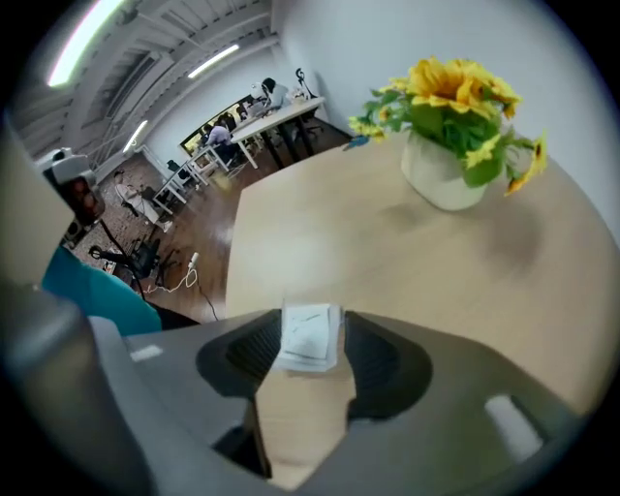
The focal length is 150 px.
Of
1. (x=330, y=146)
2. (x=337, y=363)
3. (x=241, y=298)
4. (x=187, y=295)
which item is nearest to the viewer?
(x=337, y=363)

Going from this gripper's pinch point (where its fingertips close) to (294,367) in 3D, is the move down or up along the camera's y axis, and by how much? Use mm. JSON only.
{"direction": "down", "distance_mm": 65}

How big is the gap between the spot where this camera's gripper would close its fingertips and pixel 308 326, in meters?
0.035

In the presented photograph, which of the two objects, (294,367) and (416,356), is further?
(294,367)

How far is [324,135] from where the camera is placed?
2.199m

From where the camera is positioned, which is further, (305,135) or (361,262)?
(305,135)

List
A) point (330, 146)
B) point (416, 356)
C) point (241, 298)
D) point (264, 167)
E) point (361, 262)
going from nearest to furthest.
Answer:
point (416, 356) → point (361, 262) → point (241, 298) → point (330, 146) → point (264, 167)

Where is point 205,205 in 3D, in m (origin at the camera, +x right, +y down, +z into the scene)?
(-1.900, -0.662, 2.296)

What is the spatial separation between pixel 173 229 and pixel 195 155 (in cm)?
186.8

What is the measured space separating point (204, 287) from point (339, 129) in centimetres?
286.8

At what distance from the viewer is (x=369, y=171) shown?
22.5 centimetres

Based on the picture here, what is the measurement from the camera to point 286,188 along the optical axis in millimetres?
275

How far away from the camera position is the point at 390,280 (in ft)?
0.429

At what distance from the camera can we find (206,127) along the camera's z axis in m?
2.474

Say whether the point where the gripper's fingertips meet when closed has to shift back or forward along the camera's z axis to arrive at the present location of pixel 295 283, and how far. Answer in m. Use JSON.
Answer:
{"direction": "forward", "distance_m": 0.056}

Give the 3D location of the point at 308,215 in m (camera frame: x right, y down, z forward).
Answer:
(-0.002, -0.040, 0.214)

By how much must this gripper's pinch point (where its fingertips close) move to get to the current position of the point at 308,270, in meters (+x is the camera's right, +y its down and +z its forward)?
(0.005, -0.020, 0.060)

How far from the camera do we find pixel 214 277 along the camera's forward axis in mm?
1314

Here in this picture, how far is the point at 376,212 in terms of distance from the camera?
17.8 cm

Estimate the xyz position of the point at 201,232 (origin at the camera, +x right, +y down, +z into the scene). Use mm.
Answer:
(-1582, -134, 1853)

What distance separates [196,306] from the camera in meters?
1.216

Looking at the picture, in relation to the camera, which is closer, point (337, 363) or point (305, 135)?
point (337, 363)

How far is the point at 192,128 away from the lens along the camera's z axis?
2456 mm

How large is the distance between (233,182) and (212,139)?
118.4cm

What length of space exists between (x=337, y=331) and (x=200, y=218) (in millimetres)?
2815

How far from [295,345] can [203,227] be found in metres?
2.418

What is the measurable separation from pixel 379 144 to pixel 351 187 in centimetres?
15.7
